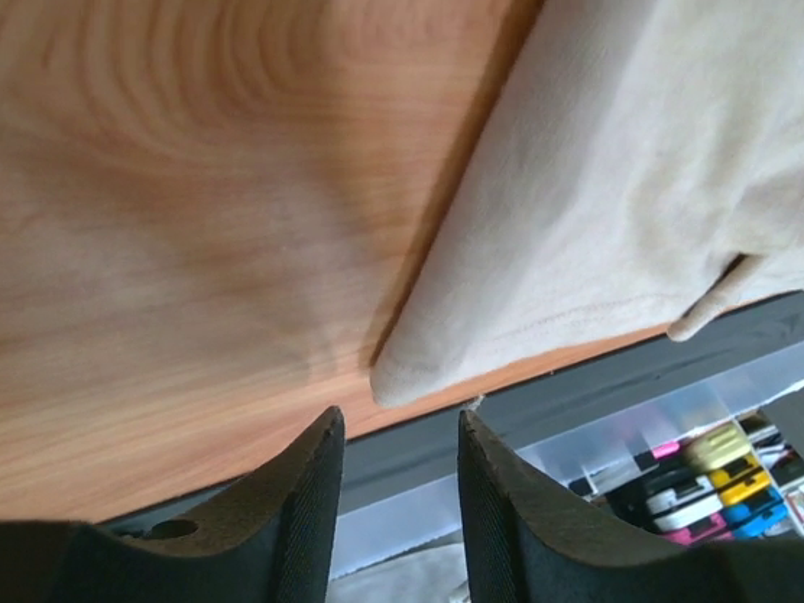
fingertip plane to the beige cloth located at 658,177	1.1 inches.
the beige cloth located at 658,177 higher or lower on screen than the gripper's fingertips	Higher.
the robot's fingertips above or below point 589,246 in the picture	Below.
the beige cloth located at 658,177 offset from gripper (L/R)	2.3 inches to the right.
